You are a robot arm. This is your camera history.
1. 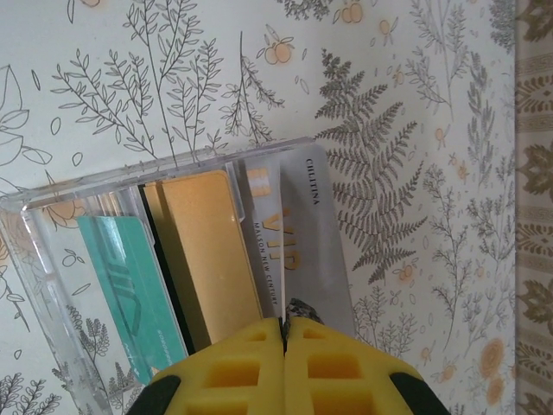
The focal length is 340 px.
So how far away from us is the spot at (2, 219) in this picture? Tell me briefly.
Close to 13.8 cm.
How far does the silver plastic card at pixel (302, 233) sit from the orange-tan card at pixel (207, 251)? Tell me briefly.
It's about 3.8 cm.
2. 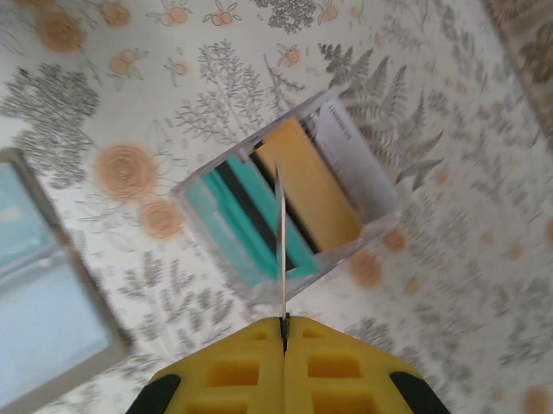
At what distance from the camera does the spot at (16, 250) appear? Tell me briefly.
Maybe 20.9 cm.
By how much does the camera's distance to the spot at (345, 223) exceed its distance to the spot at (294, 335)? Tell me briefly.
About 14.1 cm.
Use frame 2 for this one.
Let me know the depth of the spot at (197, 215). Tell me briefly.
Maybe 24.8 cm.
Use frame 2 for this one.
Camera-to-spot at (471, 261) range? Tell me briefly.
Depth: 32.7 cm.
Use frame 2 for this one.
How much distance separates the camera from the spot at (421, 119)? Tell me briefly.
The spot at (421, 119) sits about 31.9 cm away.
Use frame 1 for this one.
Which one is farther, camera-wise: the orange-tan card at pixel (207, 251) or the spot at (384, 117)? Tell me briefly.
The spot at (384, 117), by depth.
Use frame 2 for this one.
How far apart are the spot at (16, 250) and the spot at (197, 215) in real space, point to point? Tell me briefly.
It comes to 11.4 cm.
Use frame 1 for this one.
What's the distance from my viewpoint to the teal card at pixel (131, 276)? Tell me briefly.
Close to 12.8 cm.
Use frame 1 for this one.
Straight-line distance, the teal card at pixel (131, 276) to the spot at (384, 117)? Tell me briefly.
About 18.3 cm apart.
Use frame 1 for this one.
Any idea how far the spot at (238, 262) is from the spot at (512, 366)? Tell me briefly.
About 36.9 cm apart.
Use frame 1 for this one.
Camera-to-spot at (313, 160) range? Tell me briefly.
Estimated at 12.7 cm.
